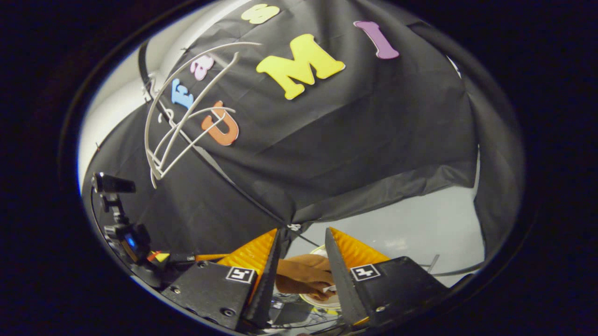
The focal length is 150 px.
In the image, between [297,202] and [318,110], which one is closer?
[318,110]

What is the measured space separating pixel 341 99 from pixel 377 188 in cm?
81.7

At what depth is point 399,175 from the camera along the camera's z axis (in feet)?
3.037

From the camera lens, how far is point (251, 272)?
64 millimetres

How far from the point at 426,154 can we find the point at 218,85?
4.384ft

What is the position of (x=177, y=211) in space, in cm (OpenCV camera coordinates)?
(-103.1, 38.1, 90.9)

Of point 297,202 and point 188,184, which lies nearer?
point 188,184

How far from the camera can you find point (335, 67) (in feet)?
1.635

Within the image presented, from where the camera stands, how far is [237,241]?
1.248 m

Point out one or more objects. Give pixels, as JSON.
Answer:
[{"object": "hangers", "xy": [182, 121]}]

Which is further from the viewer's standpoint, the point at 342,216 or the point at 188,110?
the point at 342,216

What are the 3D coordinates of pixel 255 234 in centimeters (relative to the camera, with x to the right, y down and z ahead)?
(-40.4, 65.2, 124.1)

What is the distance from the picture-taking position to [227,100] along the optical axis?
702 mm

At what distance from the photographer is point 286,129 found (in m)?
0.786

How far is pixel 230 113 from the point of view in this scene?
753 mm

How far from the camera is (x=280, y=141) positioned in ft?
2.774

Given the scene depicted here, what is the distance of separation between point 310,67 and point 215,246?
1747 millimetres

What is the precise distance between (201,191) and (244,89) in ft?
2.627
